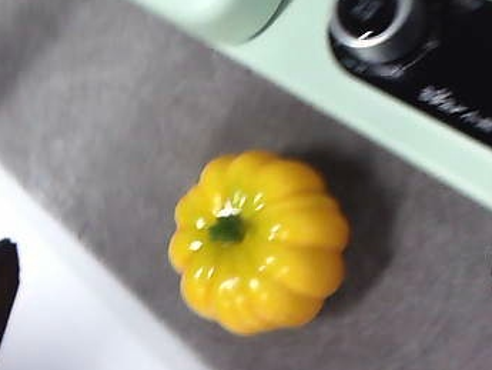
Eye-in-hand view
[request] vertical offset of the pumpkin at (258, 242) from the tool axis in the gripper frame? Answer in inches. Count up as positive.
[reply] -3.1
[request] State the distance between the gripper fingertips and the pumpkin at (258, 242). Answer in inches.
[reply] 5.9
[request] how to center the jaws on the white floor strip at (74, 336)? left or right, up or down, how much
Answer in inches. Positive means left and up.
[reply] [4.1, -7.4]
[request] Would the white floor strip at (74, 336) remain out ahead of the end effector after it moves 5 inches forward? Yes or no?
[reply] yes
